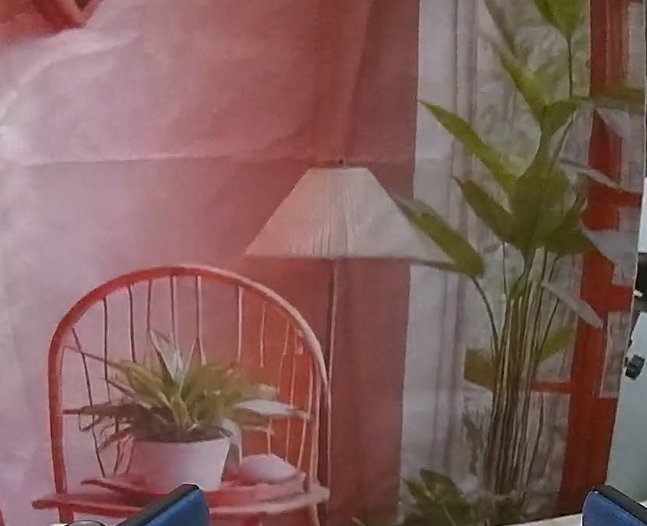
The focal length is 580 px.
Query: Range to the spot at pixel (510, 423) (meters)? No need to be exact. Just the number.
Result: 0.85
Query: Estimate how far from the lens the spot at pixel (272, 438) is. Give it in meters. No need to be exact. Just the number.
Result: 0.81
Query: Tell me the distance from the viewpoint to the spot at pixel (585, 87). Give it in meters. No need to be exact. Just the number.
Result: 0.79
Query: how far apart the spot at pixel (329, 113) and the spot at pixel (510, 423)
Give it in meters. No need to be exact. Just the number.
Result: 0.53
